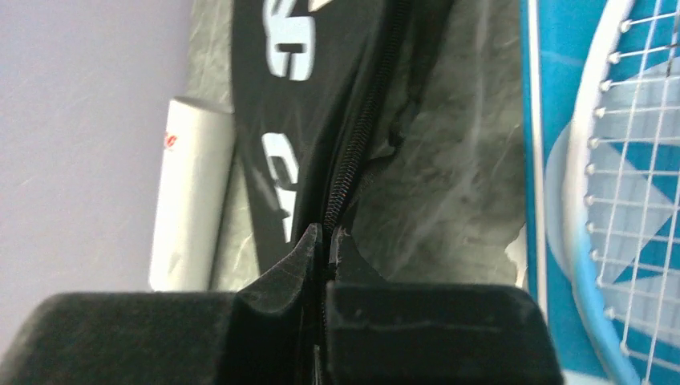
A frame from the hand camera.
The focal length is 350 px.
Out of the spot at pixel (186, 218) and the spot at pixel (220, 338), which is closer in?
The spot at pixel (220, 338)
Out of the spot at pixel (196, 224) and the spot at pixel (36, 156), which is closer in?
The spot at pixel (196, 224)
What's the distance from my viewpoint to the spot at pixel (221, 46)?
40.4cm
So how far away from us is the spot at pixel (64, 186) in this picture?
45.7cm
